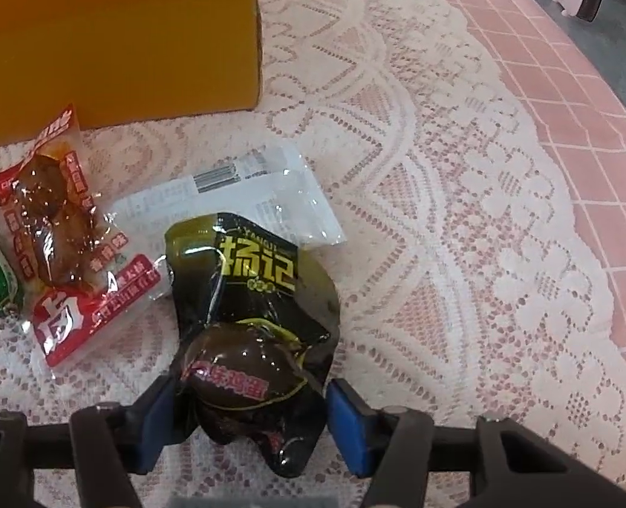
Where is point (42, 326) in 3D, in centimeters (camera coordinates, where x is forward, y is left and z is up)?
(16.7, 11.5, -3.0)

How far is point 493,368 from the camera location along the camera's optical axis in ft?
0.60

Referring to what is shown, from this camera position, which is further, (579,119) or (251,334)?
(579,119)

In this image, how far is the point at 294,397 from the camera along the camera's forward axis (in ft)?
0.40

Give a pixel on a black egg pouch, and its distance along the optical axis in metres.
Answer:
(254, 309), 0.137 metres

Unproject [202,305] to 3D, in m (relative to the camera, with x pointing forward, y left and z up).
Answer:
(0.140, 0.035, -0.016)

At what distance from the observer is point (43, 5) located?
0.16m

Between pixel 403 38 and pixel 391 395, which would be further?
pixel 403 38

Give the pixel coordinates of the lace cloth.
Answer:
(441, 176)

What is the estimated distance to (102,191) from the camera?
0.691ft

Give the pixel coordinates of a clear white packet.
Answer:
(236, 200)

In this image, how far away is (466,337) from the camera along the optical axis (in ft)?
0.62

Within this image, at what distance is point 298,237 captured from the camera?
0.19 meters

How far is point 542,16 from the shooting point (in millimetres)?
371

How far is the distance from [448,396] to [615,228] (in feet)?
0.53

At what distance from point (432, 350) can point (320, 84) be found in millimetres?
170

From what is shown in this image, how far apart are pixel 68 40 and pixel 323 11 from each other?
0.20 metres

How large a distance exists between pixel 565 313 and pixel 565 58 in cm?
26.2

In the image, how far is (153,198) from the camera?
0.20 metres

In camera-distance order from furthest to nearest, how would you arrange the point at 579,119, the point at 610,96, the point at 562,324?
the point at 610,96, the point at 579,119, the point at 562,324
